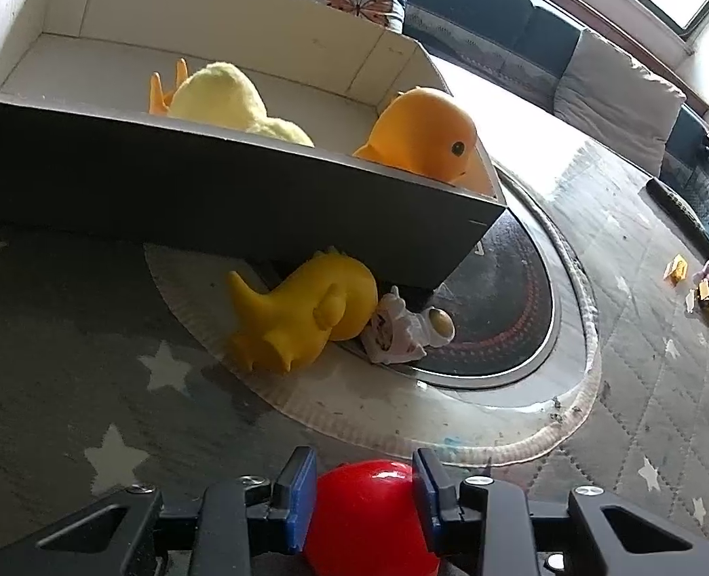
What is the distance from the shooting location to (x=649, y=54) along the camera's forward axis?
6.846 ft

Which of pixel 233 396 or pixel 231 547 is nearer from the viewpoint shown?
pixel 231 547

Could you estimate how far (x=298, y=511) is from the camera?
105 mm

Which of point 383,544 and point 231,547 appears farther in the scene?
point 383,544

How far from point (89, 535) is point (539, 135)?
583 mm

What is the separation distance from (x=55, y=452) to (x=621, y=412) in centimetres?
31.0

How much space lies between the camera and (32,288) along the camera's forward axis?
18.0cm

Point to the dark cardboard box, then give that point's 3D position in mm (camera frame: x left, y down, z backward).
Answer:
(199, 187), at (62, -41, -195)

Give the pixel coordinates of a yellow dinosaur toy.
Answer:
[300,309]

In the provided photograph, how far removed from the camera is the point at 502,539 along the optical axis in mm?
75

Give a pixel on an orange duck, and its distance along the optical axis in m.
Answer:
(423,140), 0.218 m

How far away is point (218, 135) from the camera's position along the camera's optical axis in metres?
0.176

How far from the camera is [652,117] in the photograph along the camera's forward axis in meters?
1.790

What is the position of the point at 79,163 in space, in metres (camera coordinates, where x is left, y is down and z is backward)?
(0.106, -0.051, -0.172)

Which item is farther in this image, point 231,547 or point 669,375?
point 669,375

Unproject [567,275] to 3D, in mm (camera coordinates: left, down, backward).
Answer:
(-165, -12, -369)

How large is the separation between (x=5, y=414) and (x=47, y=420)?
0.056 ft

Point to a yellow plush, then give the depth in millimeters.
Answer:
(219,96), 207 millimeters

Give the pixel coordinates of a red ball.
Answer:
(372,533)

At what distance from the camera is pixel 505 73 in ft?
5.898

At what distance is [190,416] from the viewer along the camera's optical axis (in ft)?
0.581

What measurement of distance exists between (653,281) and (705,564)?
0.454 meters
